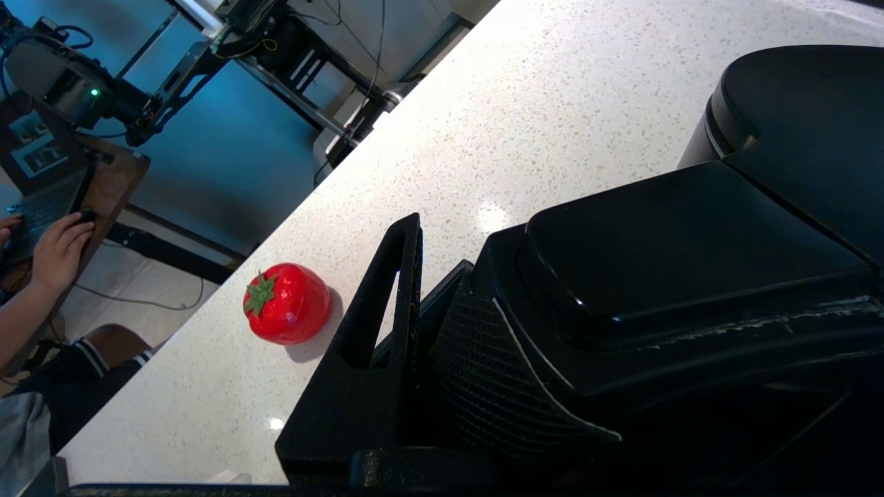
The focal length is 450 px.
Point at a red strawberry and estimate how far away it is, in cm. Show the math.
Pixel: (286, 304)
Edge pixels: (245, 290), (328, 318)
Span in the image = √((328 - 245)² + (318 - 290)²) = 88 px
Physical span ≈ 8.1 cm
Distance from the camera = focal length · physical span / span in the image = 450 · 8.1 / 88 = 41.4 cm
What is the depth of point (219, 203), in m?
1.736
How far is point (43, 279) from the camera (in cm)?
89.0
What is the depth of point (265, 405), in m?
0.445
